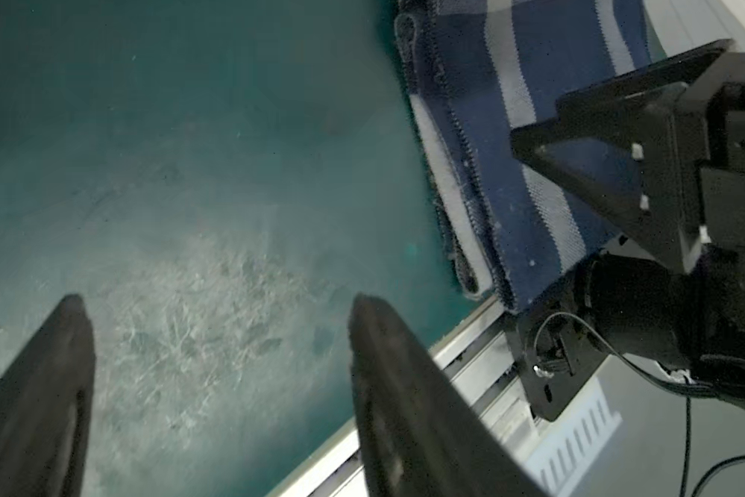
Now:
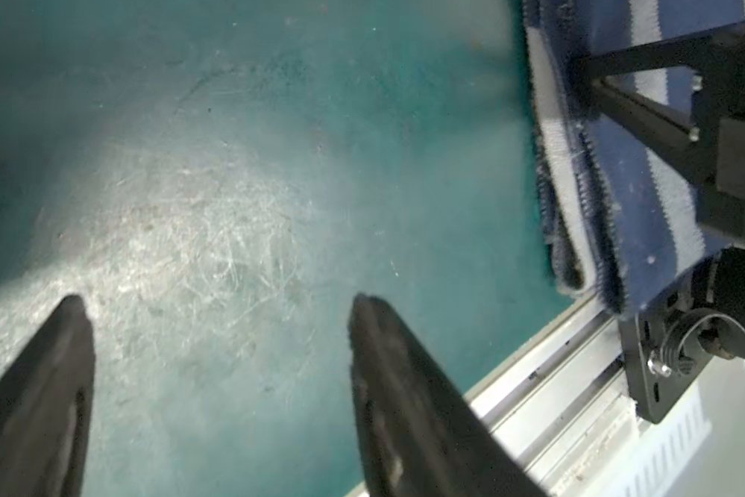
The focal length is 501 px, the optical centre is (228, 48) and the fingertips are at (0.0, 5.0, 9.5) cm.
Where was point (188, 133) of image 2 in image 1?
[91, 241]
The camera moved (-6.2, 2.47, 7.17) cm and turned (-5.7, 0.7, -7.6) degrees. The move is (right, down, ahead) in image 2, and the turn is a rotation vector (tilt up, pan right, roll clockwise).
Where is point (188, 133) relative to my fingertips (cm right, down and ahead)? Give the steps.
In image 1: (91, 241)
Lens distortion: small
Corrected for the turn = (91, 241) rotated by (5.7, -0.7, 7.6) degrees = (68, 167)
Parallax in x = 68 - 188 = -120 px
Pixels from centre = 68 - 228 = -160 px
Depth = (focal length · move right - pixels from centre · move ahead) / parallax = (501 · (-6.2) - (-160) · 7.17) / (-120) = (-3106.2 - (-1147.2)) / (-120) = -1959 / (-120) = 16.3 cm
Right of the camera ≈ -1.3 cm
Down from the camera ≈ 2.6 cm
Offset = (right, down, depth) - fingertips = (-1.3, 2.6, 16.3) - (0.0, 5.0, 9.5) = (-1.3, -2.4, 6.8) cm
Between the fingers? no
